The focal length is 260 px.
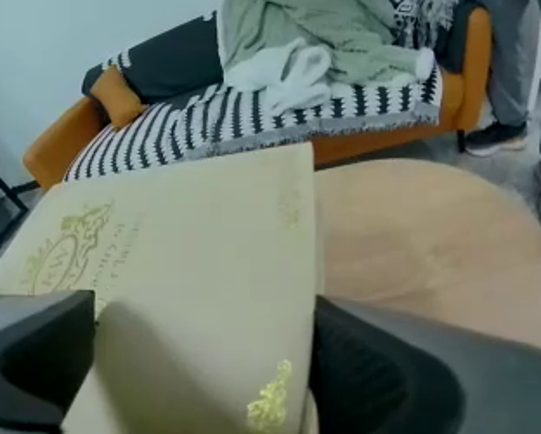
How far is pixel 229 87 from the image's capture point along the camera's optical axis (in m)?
0.938

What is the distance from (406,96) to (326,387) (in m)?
0.793

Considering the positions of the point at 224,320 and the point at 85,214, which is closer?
the point at 224,320

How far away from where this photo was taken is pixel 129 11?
854 millimetres

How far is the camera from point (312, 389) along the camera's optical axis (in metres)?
0.105

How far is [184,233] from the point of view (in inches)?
4.80

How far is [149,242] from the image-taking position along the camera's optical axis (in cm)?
12.2

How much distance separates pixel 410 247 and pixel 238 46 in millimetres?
898

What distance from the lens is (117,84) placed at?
37.54 inches

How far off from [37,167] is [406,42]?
1.360 metres

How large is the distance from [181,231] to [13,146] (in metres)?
2.256

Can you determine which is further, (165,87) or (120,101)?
(165,87)

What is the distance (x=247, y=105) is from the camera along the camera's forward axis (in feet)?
2.582

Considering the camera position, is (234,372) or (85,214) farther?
(85,214)

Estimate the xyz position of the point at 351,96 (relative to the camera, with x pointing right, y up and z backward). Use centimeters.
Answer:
(23.9, 32.4, -70.2)

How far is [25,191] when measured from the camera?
5.308 ft

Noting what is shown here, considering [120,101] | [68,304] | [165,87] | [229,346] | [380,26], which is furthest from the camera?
[165,87]

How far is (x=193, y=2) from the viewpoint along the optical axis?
0.885 m

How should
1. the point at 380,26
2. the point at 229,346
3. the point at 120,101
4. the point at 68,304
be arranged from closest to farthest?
the point at 68,304 < the point at 229,346 < the point at 380,26 < the point at 120,101

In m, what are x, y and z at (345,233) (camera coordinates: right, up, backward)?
(0.096, -0.022, -0.349)

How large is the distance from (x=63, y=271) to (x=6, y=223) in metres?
2.026

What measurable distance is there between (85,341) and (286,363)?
81 mm

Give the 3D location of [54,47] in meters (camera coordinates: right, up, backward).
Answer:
(-1.117, 0.880, -0.890)
